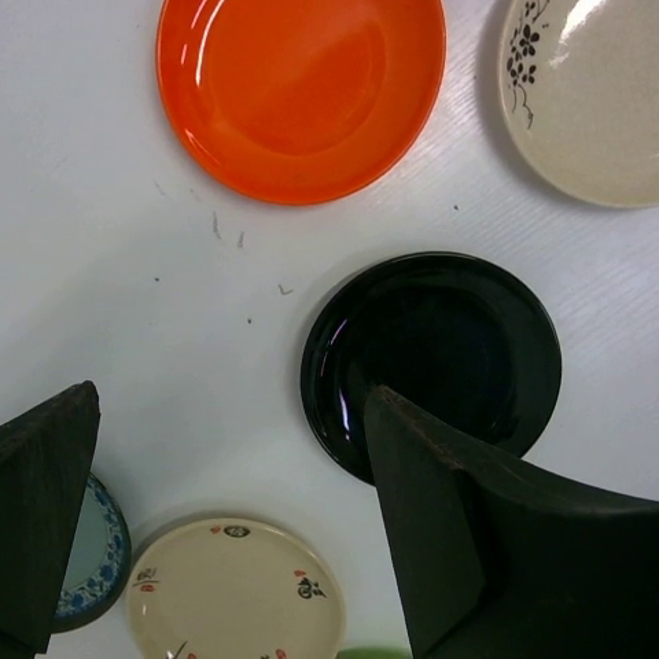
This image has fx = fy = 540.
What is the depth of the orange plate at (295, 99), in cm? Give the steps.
Actual size ≈ 14.5 cm
Edge pixels: (164, 102), (433, 102)
Apparent size = 433 - 164 = 269 px
Distance from the camera = focal length · actual size / apparent size = 540 · 14.5 / 269 = 29.1 cm
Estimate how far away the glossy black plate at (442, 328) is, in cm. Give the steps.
Actual size ≈ 14.8 cm
Edge pixels: (301, 385), (556, 338)
Apparent size = √((556 - 301)² + (385 - 338)²) = 259 px
Distance from the camera = focal length · actual size / apparent size = 540 · 14.8 / 259 = 30.9 cm
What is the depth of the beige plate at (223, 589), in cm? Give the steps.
Actual size ≈ 14.5 cm
Edge pixels: (128, 588), (338, 588)
Apparent size = 338 - 128 = 210 px
Distance from the camera = focal length · actual size / apparent size = 540 · 14.5 / 210 = 37.3 cm
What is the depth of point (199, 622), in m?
0.388
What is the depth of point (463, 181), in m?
0.304
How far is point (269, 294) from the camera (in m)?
0.329
